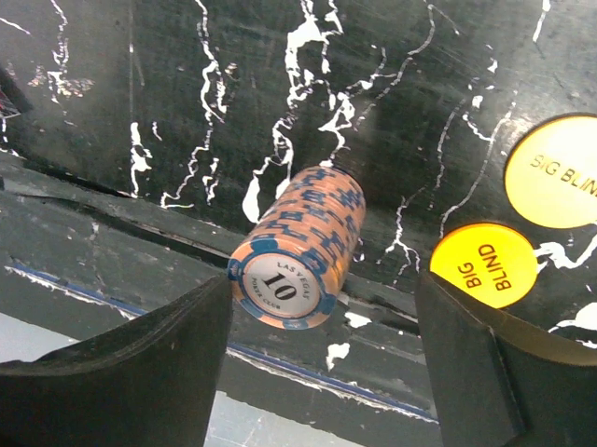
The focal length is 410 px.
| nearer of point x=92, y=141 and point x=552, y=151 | point x=552, y=151 |
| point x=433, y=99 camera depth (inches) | 6.3 |
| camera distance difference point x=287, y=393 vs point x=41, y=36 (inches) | 3.4 |
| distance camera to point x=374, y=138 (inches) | 6.9 |
